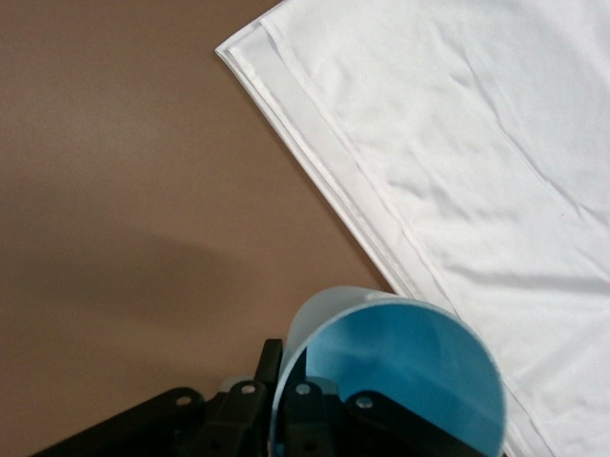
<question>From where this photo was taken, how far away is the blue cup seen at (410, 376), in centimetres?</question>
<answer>Approx. 19.2 cm.</answer>
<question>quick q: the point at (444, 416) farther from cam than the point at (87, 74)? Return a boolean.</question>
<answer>False</answer>
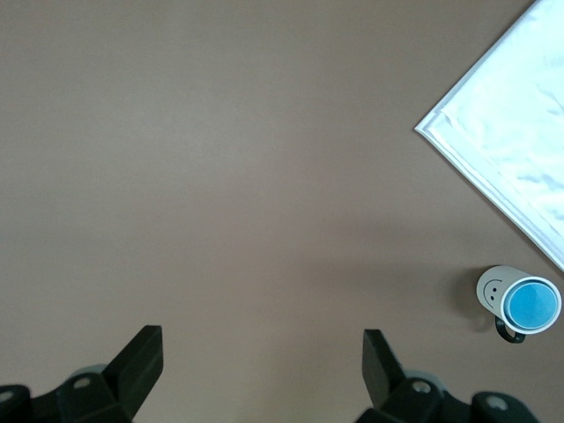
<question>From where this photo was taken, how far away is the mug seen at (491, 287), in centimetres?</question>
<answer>Approx. 58.0 cm.</answer>
